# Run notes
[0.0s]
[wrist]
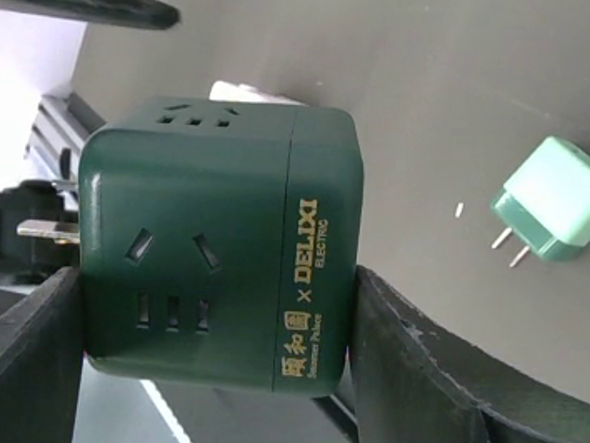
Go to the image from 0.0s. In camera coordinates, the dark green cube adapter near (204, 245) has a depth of 12.8 cm.
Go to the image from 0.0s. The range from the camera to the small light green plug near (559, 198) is 30.2 cm.
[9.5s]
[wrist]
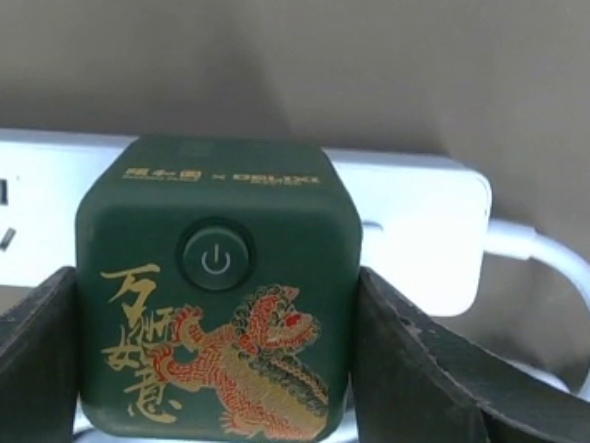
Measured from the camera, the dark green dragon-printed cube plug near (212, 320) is 12.6 cm away.
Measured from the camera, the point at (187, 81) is 20.0 cm away.
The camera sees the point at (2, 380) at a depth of 8.2 cm.
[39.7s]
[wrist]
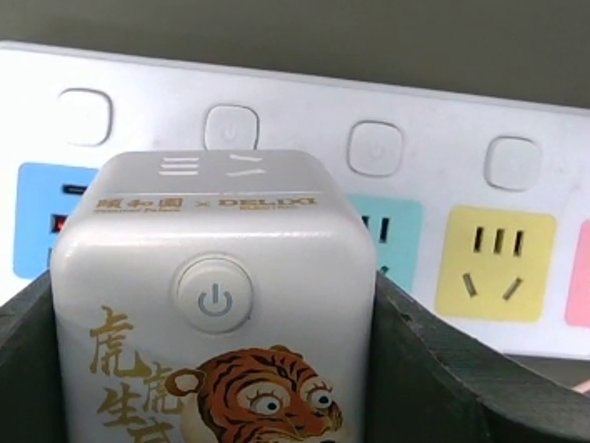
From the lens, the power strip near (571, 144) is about 20.1 cm away.
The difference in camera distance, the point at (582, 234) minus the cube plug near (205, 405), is 9.2 cm.
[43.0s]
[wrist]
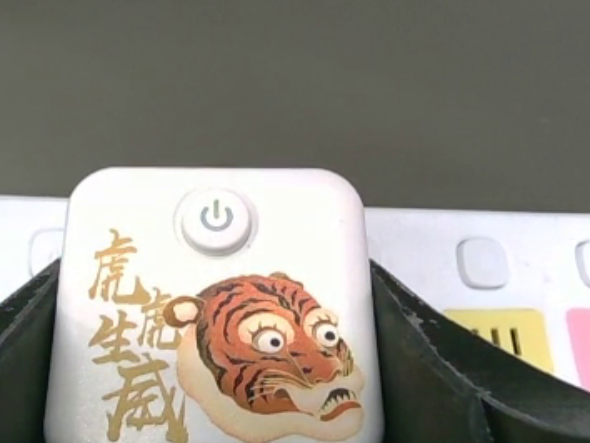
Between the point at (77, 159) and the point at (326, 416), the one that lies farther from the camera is the point at (77, 159).
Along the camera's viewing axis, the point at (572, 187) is 26.3 cm out.
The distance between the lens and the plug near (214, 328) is 11.2 cm.
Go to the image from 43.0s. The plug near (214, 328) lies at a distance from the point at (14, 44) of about 16.0 cm.
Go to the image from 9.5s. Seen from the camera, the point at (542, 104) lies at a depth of 20.8 cm.
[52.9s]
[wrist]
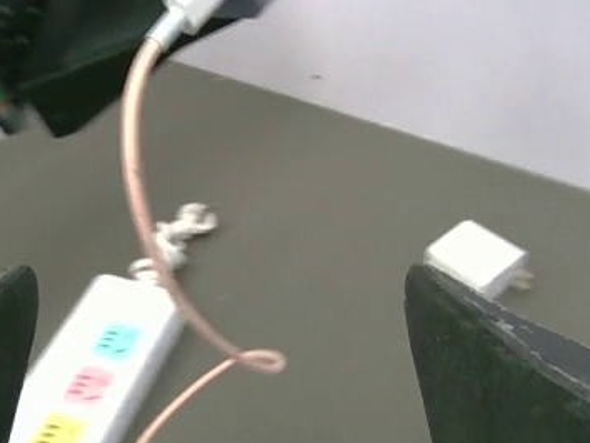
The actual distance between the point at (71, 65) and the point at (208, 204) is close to 47.4 cm.
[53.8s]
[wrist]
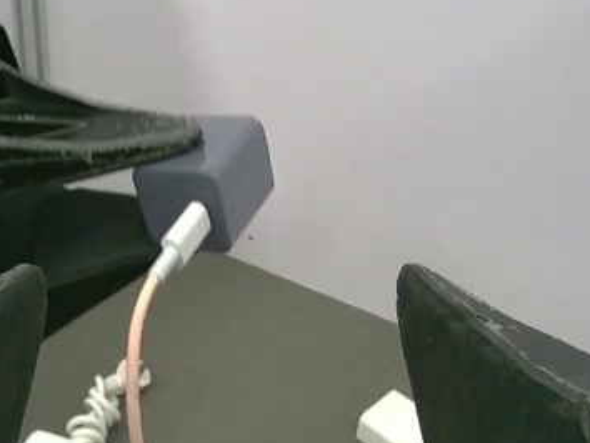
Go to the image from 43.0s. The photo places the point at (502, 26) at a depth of 28.3 cm.
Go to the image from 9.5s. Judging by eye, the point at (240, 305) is 12.5 cm from the camera.
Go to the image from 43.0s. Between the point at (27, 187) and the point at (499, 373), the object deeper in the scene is the point at (27, 187).
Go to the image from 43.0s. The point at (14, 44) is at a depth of 22.0 cm.
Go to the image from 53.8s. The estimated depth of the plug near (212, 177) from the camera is 17.3 cm.
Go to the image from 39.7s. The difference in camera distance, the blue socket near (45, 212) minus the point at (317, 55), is -3.4 cm.
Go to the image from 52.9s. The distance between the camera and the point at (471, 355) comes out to 11.3 cm.
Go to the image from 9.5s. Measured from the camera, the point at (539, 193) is 21.6 cm away.
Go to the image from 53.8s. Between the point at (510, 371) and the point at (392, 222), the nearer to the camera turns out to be the point at (510, 371).
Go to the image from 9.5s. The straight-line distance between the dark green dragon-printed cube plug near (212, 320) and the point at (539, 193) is 13.3 cm.
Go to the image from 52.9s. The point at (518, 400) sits 9.6 cm from the camera.
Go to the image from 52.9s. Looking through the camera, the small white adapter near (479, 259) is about 54.8 cm away.
